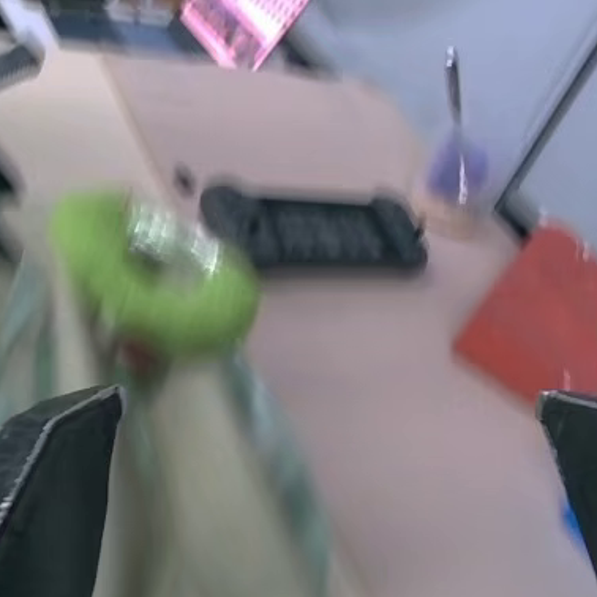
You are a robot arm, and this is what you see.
Longest side of the green plush keychain at pixel (171, 289) — how long?
a. 8.0cm b. 16.4cm c. 11.4cm
-> a. 8.0cm
What's the camera's distance to the green plush keychain at pixel (171, 289)?
a. 21.4cm b. 12.4cm
-> a. 21.4cm
